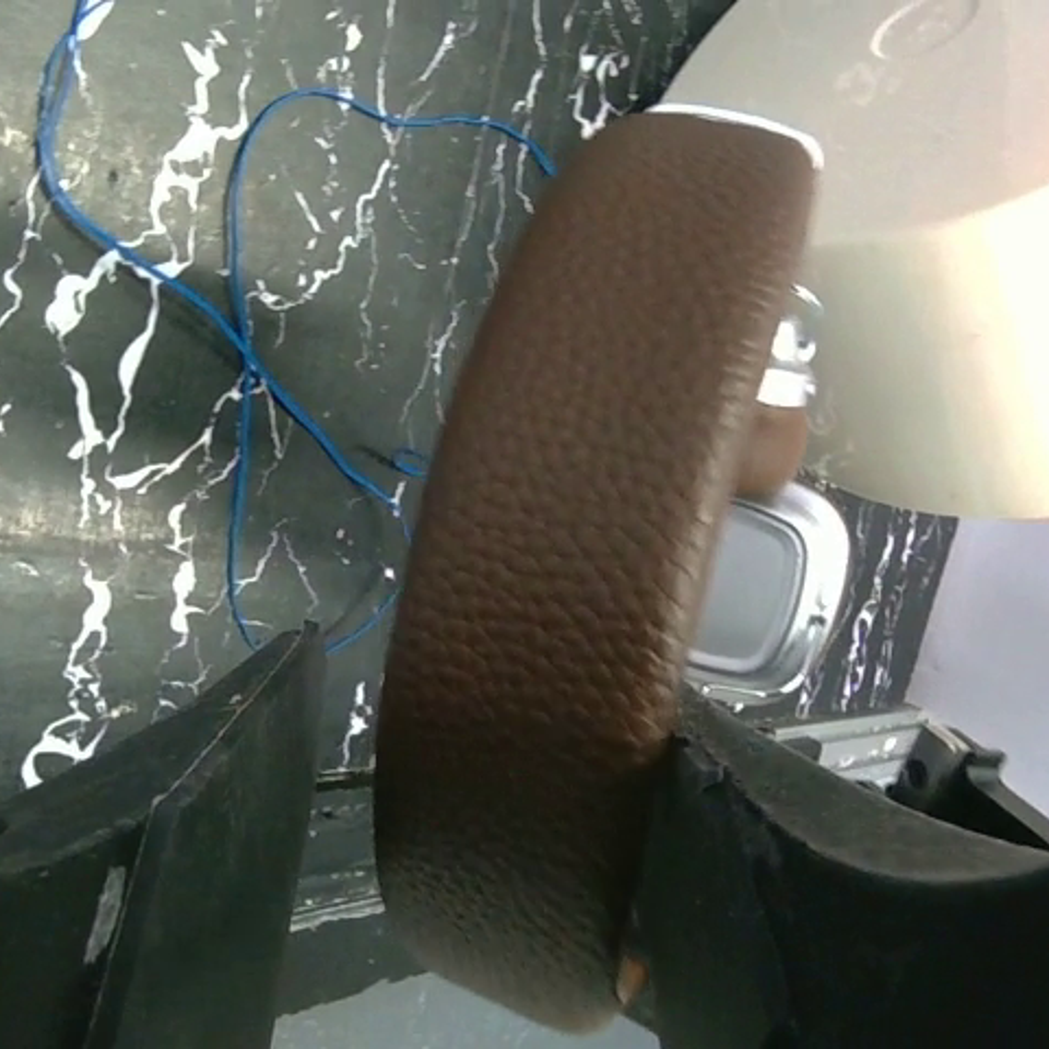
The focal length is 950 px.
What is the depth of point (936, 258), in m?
0.322
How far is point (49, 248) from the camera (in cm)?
30.5
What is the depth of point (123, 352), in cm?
32.9
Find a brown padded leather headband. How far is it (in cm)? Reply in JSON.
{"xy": [591, 457], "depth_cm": 10.8}
